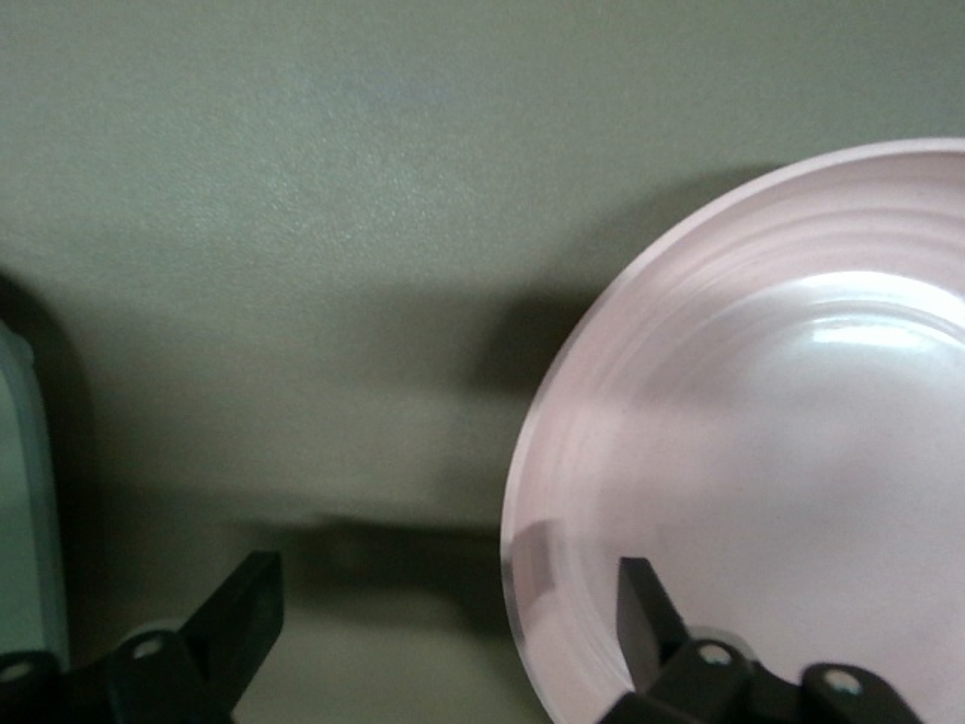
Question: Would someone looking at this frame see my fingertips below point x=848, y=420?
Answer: Yes.

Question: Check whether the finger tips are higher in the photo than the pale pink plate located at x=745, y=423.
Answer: No.

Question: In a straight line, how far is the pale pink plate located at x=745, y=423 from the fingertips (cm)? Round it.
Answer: About 10 centimetres.

